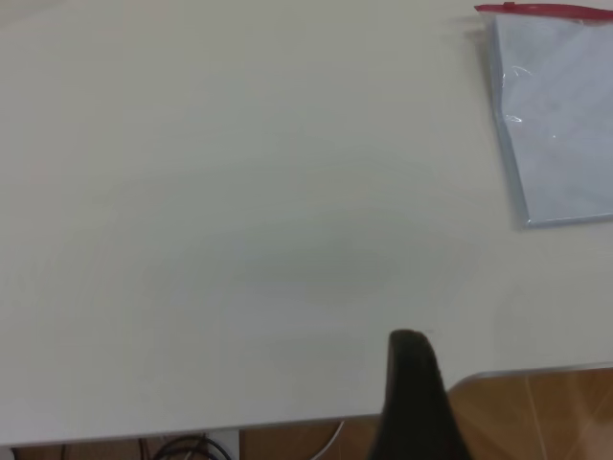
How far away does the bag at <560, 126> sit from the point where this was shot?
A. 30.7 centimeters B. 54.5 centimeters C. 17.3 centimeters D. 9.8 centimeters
B.
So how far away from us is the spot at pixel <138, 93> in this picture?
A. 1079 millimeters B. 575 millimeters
B.
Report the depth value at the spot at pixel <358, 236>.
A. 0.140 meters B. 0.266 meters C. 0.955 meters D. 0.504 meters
D.
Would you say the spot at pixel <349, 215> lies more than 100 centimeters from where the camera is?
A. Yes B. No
B.
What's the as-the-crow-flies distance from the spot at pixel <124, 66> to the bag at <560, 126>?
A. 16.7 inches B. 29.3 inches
A.
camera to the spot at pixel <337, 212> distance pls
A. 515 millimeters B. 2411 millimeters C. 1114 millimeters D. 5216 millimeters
A.
